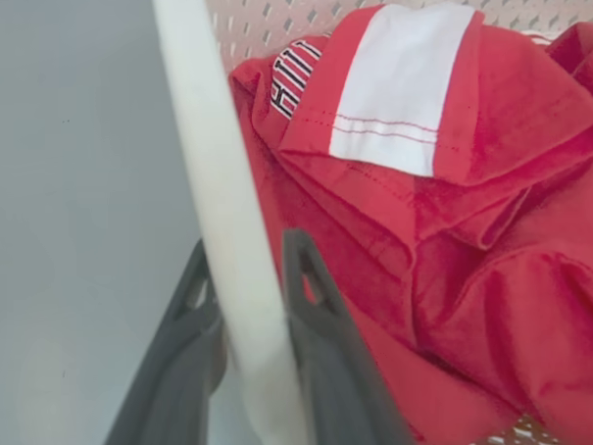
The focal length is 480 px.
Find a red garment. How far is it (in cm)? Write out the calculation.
Position in the image: (536, 268)
Edges: (480, 439), (513, 32)
Size in the image = √((513 − 480)² + (439 − 32)²) = 408 px
Real size ≈ 14.8 cm
Distance = focal length × real size / size in the image = 480 × 14.8 / 408 = 17.4 cm
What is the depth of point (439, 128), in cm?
17.4
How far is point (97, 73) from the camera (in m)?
0.27
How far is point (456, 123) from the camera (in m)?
0.17
